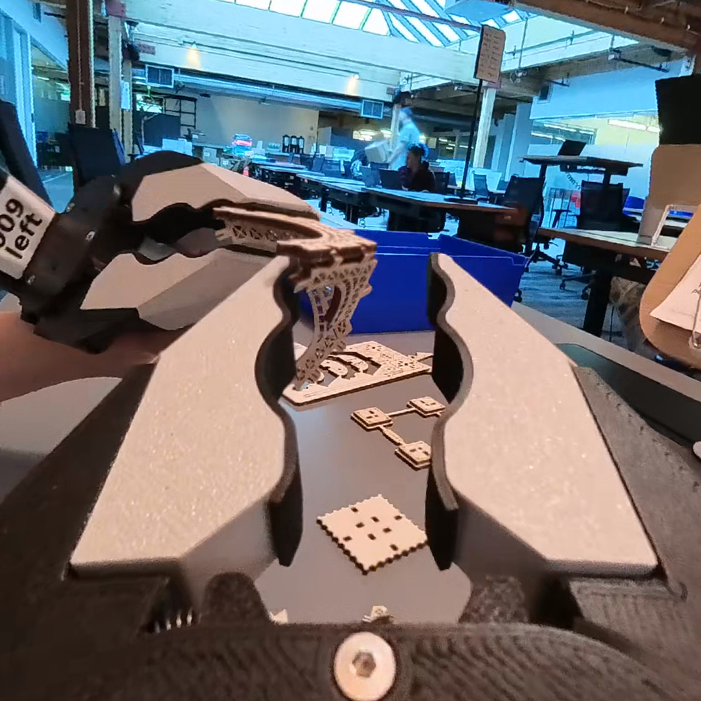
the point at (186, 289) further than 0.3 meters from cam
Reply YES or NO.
NO.
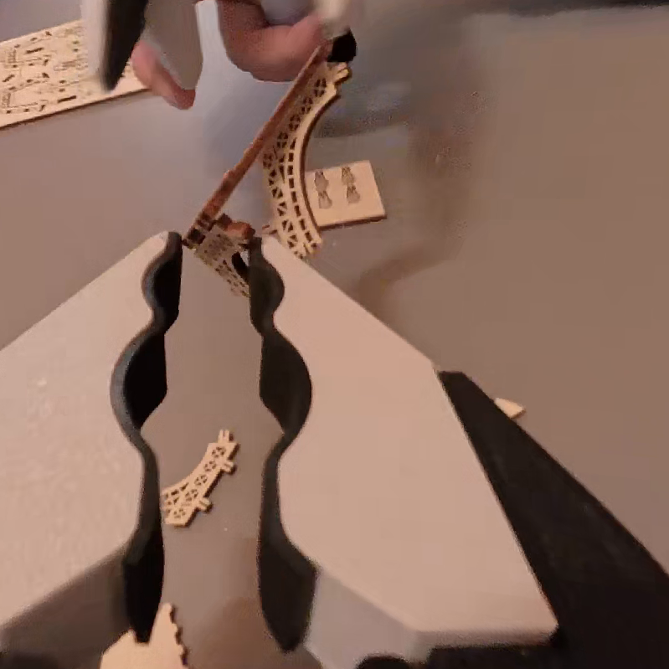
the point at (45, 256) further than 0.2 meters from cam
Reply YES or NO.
YES.
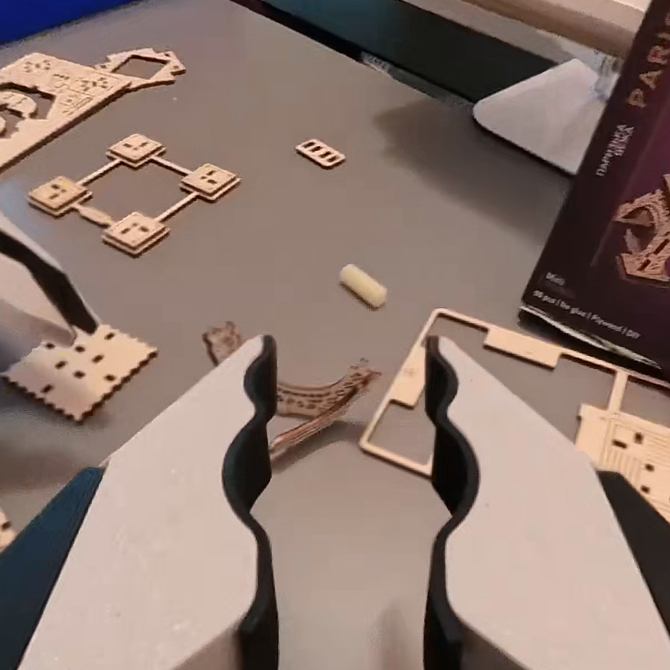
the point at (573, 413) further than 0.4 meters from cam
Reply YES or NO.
NO.
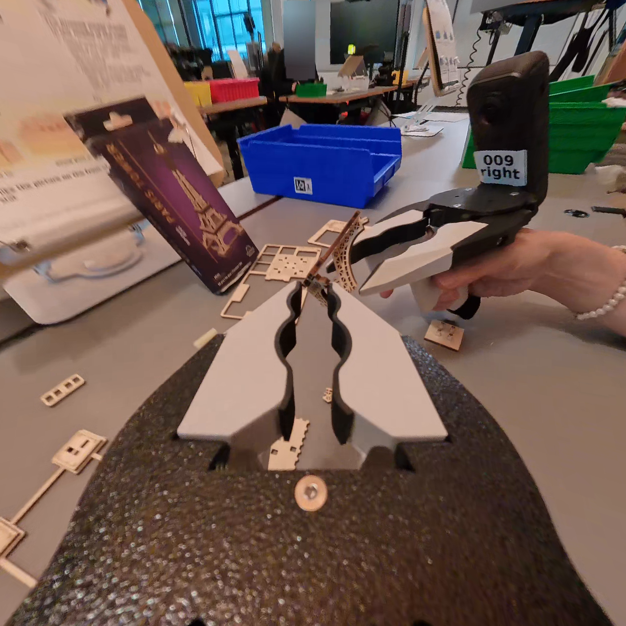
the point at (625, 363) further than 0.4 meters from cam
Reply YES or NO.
NO.
